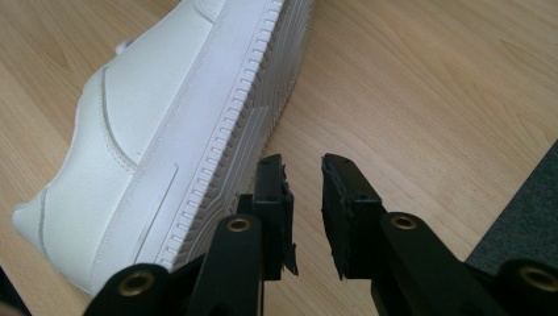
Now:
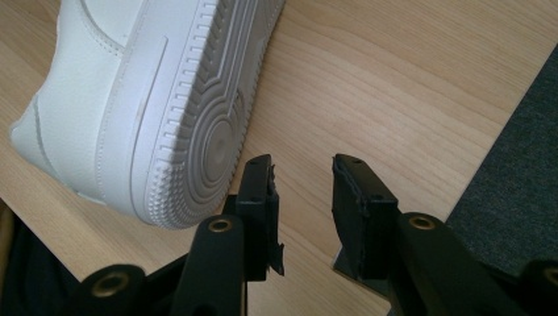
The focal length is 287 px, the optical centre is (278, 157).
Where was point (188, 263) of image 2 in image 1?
on the gripper
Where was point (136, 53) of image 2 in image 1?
[146, 174]
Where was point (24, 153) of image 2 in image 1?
[22, 235]
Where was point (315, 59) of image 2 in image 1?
[311, 152]
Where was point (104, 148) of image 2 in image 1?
[103, 259]
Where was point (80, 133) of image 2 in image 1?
[82, 239]
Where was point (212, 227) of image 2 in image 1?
on the gripper
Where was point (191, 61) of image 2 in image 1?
[196, 192]
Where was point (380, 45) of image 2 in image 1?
[374, 149]
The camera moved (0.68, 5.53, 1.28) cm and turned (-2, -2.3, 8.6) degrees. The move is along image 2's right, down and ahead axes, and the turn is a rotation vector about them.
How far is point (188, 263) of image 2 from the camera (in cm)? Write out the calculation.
Same point in image 1: it moves with the camera, so can't triangulate
Estimated depth ≈ 5.7 cm
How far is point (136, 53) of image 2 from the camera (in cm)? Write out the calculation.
Same point in image 1: (146, 174)
Lens distortion: small
With the camera's turn undone = (146, 174) rotated by (2, 2.3, -8.6) degrees = (163, 182)
Shift in y = 182 − 53 = 129 px
Pixels from centre = 182 − 157 = 25 px
Depth = (focal length × move down − pixels from centre × move ahead) ÷ shift = (287 × 5.53 − 25 × 1.28) ÷ 129 = (1587.11 − 32) ÷ 129 = 1555.11 ÷ 129 = 12.1 cm
